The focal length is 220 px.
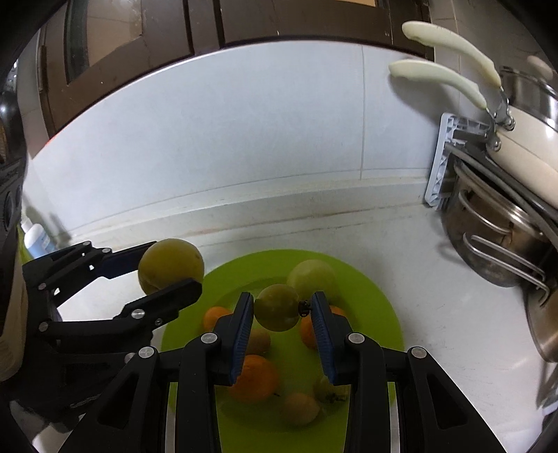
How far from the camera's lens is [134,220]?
29.4 cm

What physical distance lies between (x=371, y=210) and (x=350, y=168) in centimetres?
7.8

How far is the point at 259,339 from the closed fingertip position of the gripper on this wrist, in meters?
0.063

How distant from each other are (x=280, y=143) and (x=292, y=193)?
0.234ft

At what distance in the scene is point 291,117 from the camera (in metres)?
0.236

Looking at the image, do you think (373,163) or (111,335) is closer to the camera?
(111,335)

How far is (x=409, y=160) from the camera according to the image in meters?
0.282

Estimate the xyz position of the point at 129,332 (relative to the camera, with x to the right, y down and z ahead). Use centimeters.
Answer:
(-7.4, 4.5, 7.7)

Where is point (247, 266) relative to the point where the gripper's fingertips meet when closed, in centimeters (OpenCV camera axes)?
(-4.0, -0.6, 10.8)

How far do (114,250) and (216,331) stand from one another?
0.373 meters

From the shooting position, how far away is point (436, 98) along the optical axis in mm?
207

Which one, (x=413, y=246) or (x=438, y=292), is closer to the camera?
(x=438, y=292)

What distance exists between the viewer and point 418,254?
0.243 m

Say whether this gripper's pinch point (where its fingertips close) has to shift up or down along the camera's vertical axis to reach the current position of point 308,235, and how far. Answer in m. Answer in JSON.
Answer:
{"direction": "up", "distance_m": 0.043}

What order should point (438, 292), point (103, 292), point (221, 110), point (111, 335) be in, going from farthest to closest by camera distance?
point (103, 292), point (221, 110), point (438, 292), point (111, 335)

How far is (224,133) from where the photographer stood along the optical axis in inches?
9.44

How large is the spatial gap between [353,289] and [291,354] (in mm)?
87

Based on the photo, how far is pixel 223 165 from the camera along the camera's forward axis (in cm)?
26.9

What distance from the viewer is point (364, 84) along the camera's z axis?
0.677 feet

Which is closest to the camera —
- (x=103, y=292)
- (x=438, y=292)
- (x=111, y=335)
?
(x=111, y=335)

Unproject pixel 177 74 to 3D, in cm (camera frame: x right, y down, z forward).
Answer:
(-12.5, -19.7, 17.5)

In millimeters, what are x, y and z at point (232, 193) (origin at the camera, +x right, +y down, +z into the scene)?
(-71, -65, 295)

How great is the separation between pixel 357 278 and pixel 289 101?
0.713 ft

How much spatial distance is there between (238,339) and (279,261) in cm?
15.8

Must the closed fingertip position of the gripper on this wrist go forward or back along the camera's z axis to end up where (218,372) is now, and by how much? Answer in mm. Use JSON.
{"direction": "back", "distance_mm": 65}

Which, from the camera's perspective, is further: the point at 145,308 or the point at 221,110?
the point at 221,110

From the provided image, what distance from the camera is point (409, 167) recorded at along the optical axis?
290mm
